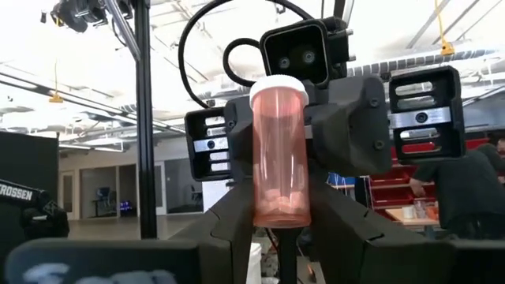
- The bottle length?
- 62 millimeters
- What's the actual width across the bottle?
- 22 millimeters
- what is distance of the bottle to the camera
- 102 millimeters
